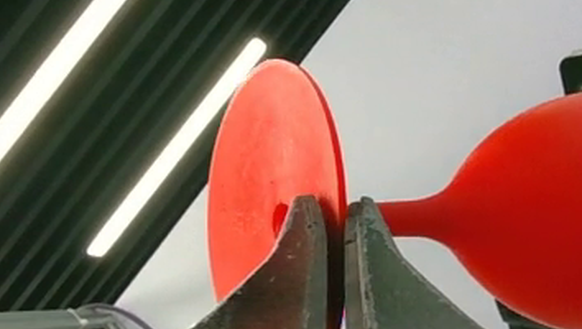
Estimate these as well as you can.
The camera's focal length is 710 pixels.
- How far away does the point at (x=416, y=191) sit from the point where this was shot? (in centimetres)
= 93.5
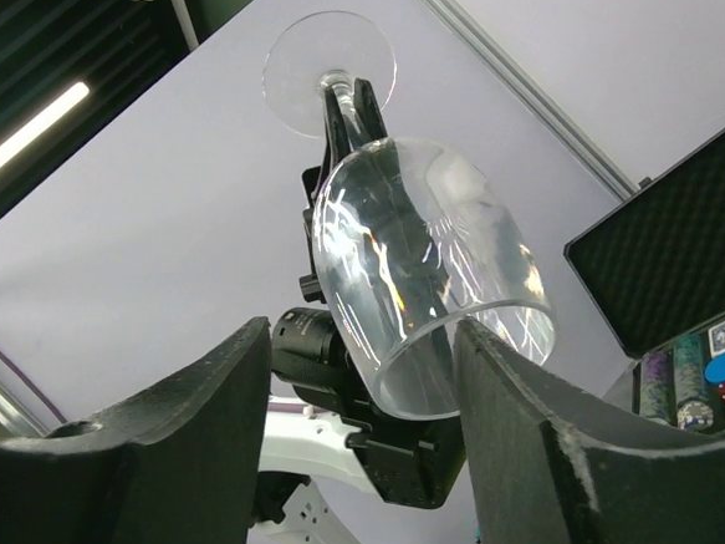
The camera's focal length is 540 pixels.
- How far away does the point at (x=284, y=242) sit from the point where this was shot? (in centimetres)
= 93.3
